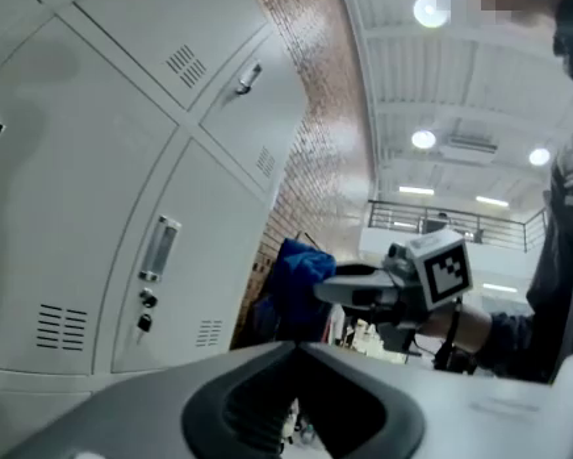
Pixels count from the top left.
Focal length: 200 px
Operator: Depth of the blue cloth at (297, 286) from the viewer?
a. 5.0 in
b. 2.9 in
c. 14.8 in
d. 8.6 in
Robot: d
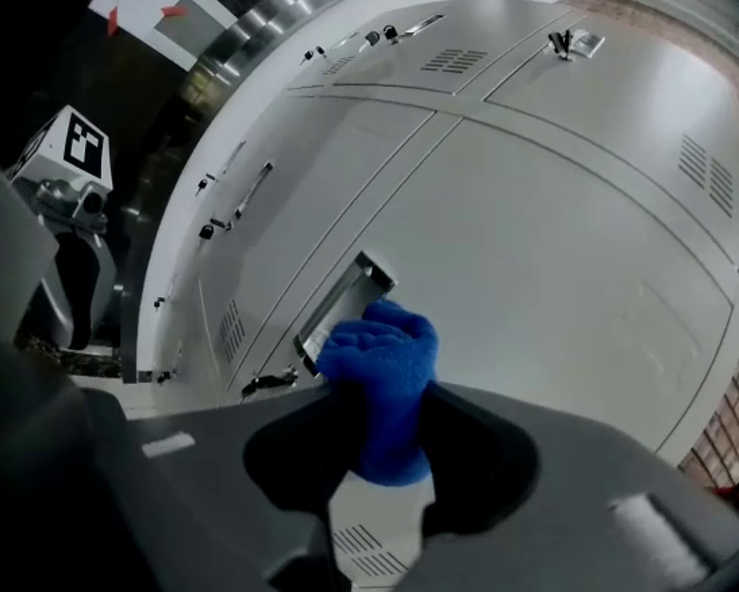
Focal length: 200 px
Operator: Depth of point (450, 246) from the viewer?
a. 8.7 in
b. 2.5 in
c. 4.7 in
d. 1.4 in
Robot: c
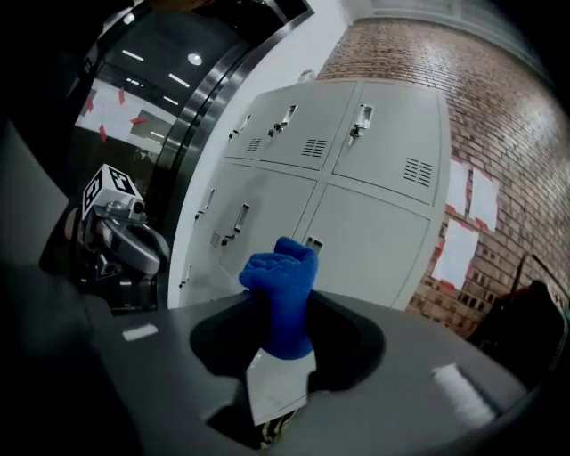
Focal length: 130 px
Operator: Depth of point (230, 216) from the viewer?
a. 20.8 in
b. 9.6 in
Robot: a
